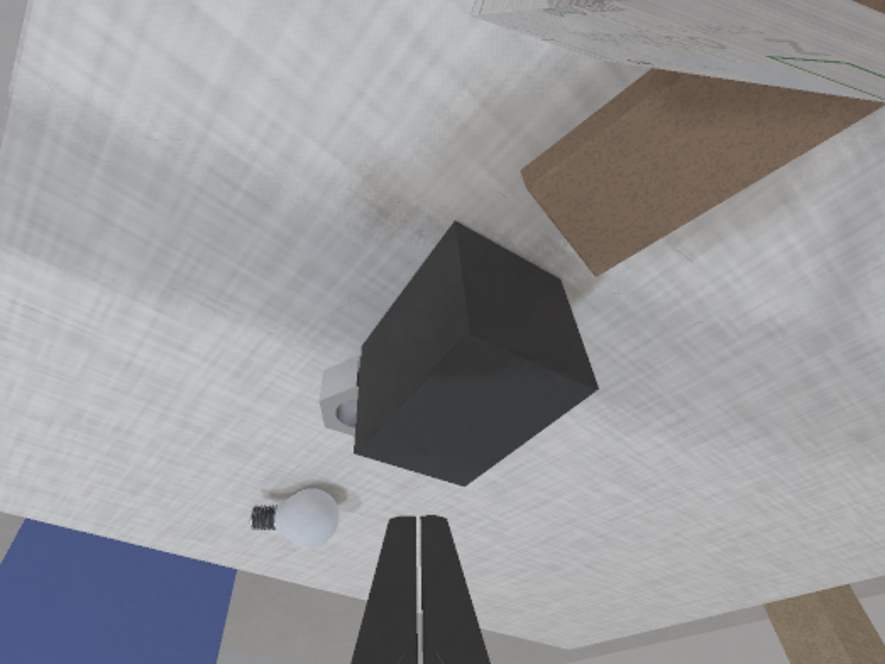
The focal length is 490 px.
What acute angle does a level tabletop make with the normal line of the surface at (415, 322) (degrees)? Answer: About 0 deg
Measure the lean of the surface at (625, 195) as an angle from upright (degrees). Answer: About 90 deg
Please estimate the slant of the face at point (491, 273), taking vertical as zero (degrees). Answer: About 0 deg
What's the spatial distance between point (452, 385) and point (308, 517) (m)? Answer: About 0.195 meters
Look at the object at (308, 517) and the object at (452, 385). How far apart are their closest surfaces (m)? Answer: About 0.131 meters
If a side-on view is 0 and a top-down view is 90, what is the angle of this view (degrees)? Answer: About 46 deg
